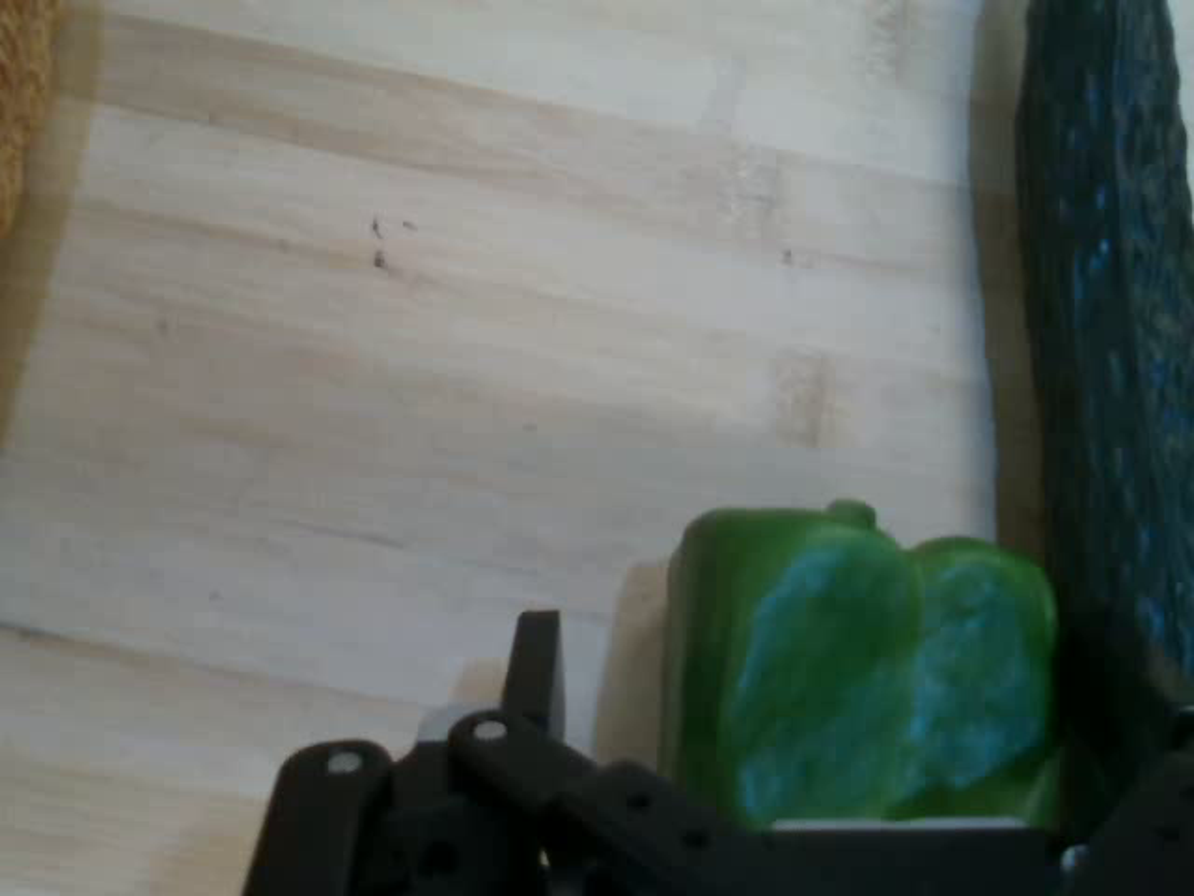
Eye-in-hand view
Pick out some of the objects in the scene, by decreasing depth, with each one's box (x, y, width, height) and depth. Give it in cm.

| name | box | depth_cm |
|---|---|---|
| dark green cucumber | [1017, 0, 177, 818] | 23.5 |
| brown woven basket | [0, 0, 60, 237] | 23.5 |
| green bell pepper | [660, 502, 398, 325] | 17.7 |

